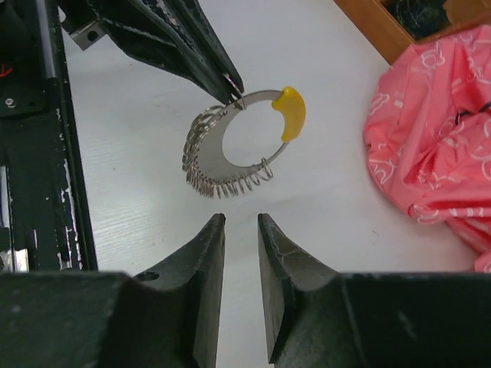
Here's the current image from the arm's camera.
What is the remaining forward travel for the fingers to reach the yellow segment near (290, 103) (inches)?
2.9 in
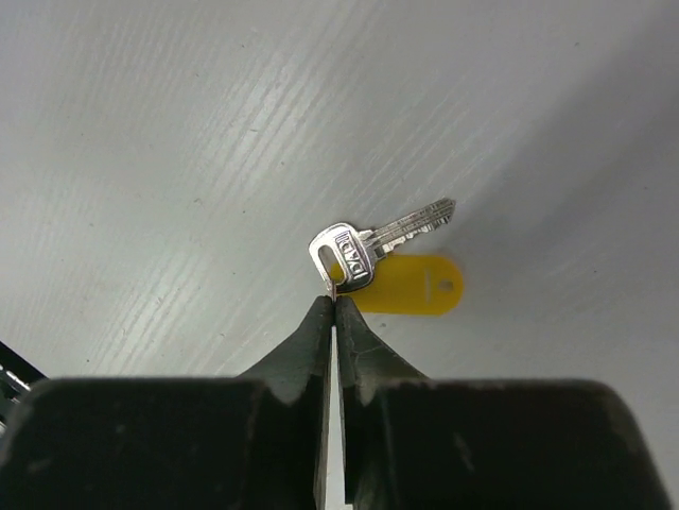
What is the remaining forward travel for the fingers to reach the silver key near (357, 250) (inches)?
0.5 in
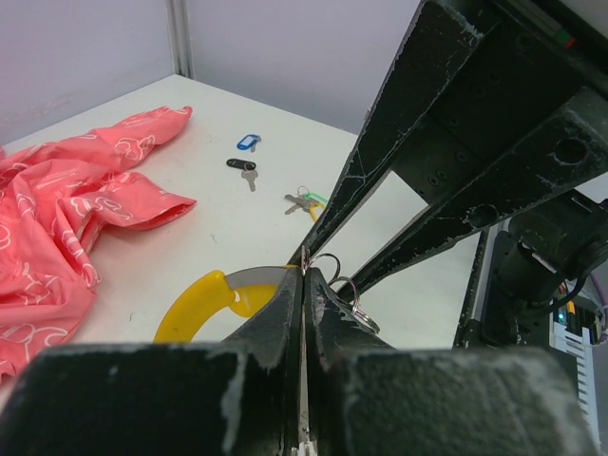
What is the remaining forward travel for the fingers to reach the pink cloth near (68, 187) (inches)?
9.1 in
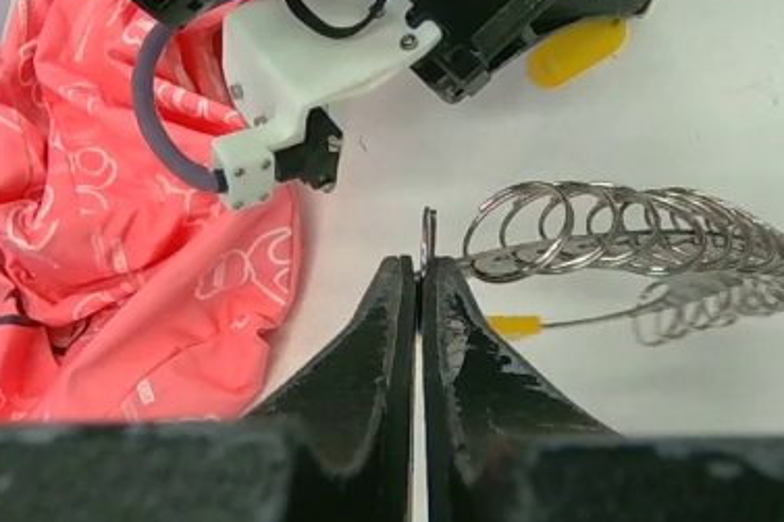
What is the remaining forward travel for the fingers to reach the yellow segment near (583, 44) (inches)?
7.6 in
